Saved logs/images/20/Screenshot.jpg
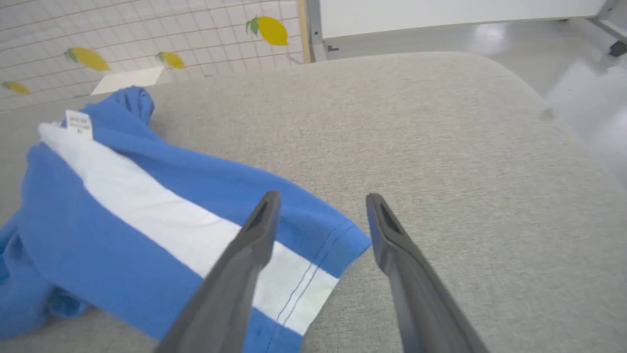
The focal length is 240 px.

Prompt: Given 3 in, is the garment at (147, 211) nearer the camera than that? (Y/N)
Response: N.

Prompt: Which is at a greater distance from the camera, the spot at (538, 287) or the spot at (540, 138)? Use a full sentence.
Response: Of the spot at (538, 287) and the spot at (540, 138), the more distant from the viewpoint is the spot at (540, 138).

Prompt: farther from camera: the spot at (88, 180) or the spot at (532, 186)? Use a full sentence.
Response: Comparing the spot at (88, 180) with the spot at (532, 186), the object at greater depth is the spot at (532, 186).

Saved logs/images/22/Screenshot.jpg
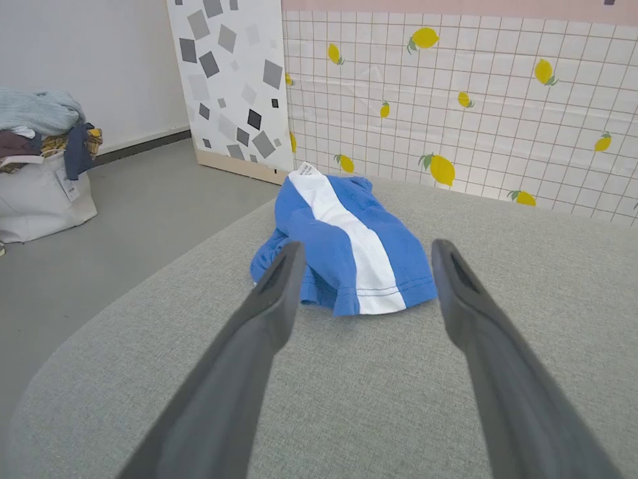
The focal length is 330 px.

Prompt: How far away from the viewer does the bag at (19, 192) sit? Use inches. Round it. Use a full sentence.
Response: The depth of the bag at (19, 192) is 42 in.

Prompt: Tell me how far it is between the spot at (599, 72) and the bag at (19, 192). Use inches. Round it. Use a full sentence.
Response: A string stretched from the spot at (599, 72) to the bag at (19, 192) would measure 65 in.

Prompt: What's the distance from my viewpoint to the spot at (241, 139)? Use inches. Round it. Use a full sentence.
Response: Judging by eye, the spot at (241, 139) is 53 in from the camera.

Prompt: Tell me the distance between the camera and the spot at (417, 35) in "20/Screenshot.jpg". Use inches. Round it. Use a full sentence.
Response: From the lens, the spot at (417, 35) in "20/Screenshot.jpg" is about 38 in away.

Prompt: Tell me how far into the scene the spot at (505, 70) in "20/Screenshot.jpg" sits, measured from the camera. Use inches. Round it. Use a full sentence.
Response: The camera sees the spot at (505, 70) in "20/Screenshot.jpg" at a depth of 12 in.

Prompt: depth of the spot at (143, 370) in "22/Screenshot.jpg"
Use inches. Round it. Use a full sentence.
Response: The distance from the camera to the spot at (143, 370) in "22/Screenshot.jpg" is 11 in.

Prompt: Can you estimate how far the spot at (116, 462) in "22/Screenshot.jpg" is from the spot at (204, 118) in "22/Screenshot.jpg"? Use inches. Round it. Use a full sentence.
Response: The straight-line distance between the spot at (204, 118) in "22/Screenshot.jpg" and the spot at (116, 462) in "22/Screenshot.jpg" is 56 in.

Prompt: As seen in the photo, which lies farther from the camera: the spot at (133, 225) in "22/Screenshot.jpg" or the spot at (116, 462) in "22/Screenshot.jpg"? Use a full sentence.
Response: Between the spot at (133, 225) in "22/Screenshot.jpg" and the spot at (116, 462) in "22/Screenshot.jpg", the more distant from the lens is the spot at (133, 225) in "22/Screenshot.jpg".

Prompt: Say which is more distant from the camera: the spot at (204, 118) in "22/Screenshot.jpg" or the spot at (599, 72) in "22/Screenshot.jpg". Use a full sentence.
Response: Looking at the spot at (204, 118) in "22/Screenshot.jpg" and the spot at (599, 72) in "22/Screenshot.jpg", the one further back is the spot at (204, 118) in "22/Screenshot.jpg".

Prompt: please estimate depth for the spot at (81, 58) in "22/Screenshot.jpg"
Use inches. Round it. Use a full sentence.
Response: From the lens, the spot at (81, 58) in "22/Screenshot.jpg" is about 56 in away.

